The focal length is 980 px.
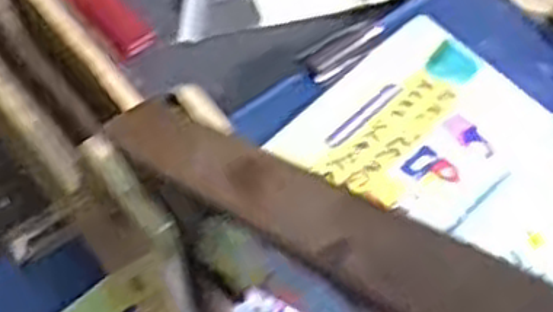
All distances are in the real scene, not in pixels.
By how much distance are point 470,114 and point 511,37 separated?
0.06 m

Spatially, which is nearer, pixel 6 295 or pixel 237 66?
pixel 6 295

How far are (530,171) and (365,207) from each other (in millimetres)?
264

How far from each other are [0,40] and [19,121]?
8.2 cm

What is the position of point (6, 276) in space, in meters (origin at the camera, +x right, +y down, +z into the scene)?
(-0.126, 0.056, 0.458)

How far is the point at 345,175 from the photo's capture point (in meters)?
0.50

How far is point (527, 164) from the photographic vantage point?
0.51m

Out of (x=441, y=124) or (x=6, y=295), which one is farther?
(x=441, y=124)

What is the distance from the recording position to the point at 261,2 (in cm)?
57.8

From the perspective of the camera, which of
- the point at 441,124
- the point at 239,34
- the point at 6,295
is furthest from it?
the point at 239,34

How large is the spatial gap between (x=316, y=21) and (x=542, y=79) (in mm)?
132

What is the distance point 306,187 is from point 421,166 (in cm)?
23.1

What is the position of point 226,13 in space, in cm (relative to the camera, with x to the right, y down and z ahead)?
(-3.0, -8.4, 57.8)

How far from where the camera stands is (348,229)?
0.26 m

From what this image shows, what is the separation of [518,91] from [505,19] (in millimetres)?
52

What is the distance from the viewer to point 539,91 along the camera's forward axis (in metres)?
0.53

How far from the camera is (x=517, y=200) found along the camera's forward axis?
49.6 centimetres

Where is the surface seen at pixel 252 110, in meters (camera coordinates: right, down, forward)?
(-0.013, -0.024, 0.516)

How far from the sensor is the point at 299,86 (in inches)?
20.54

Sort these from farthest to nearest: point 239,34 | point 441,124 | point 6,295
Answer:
point 239,34 → point 441,124 → point 6,295

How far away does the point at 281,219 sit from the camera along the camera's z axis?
268 mm

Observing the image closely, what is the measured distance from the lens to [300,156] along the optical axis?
50.2 cm

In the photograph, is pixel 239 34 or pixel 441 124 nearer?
pixel 441 124
